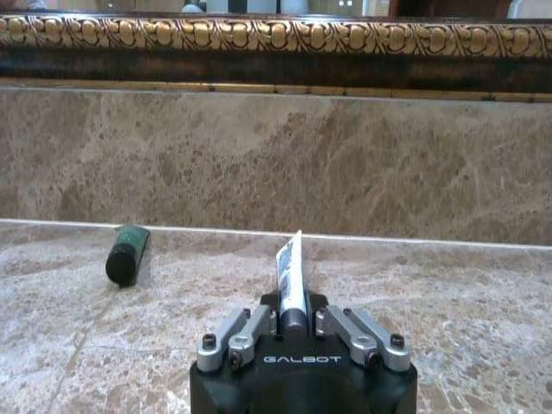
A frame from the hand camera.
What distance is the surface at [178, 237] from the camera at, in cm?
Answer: 33.1 cm
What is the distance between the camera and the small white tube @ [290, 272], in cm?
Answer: 23.2 cm
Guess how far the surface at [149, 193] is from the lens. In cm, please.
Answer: 34.0 cm
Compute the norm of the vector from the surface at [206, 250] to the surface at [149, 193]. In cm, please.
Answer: 9.7 cm
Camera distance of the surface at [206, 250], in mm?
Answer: 308 mm
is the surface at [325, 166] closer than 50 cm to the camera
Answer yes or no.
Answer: yes
